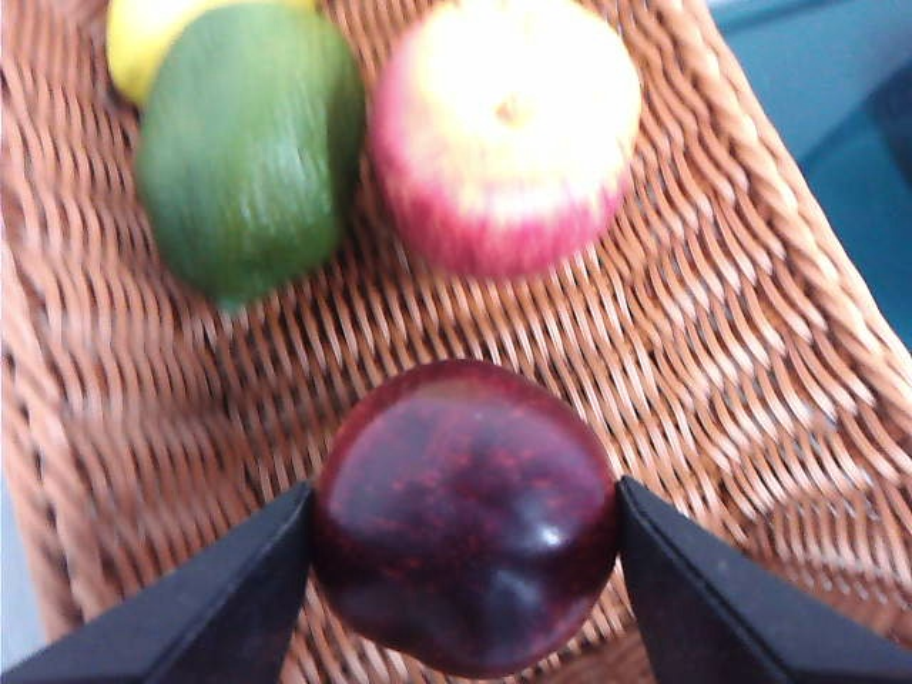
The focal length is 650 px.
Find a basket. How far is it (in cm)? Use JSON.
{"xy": [717, 338], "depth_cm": 18.7}
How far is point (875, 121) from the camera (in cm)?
24.3
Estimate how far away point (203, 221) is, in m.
0.16
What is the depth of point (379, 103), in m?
0.16
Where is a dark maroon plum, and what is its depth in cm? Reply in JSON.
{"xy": [463, 530], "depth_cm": 9.9}
